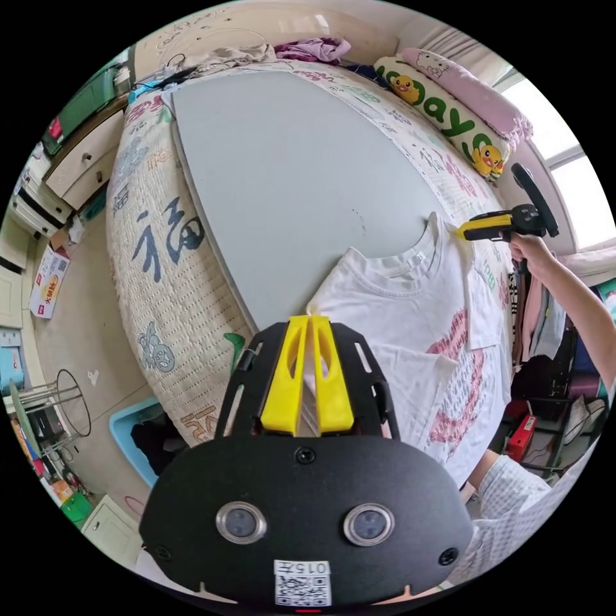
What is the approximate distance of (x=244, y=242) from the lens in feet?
0.653

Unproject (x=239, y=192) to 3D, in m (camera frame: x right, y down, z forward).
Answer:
(-0.098, -0.167, 0.204)

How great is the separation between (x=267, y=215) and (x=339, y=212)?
0.106 metres

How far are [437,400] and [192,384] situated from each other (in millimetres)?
387

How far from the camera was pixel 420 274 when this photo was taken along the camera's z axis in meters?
0.261

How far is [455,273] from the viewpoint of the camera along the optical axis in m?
0.294

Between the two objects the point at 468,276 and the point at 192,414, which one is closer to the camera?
the point at 192,414

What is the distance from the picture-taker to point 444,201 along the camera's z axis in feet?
1.145

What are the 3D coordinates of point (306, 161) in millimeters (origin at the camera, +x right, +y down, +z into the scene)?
(-6, -256, 237)

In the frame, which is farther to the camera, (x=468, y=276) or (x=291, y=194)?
(x=468, y=276)

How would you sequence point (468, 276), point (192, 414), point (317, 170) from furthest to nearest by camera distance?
point (468, 276)
point (317, 170)
point (192, 414)

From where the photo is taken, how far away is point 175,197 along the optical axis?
201 millimetres

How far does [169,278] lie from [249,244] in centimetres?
12.3

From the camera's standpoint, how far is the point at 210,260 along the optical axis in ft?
0.684

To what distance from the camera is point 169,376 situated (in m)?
0.190

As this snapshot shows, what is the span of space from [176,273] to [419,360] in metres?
0.375

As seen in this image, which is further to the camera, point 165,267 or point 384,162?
point 384,162

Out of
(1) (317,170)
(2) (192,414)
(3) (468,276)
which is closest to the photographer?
(2) (192,414)

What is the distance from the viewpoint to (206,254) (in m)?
0.208

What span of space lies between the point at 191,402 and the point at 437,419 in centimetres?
40.6

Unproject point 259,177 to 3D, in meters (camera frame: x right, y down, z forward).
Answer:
(-0.074, -0.200, 0.213)

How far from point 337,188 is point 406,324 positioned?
0.777 ft

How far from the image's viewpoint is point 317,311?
200mm
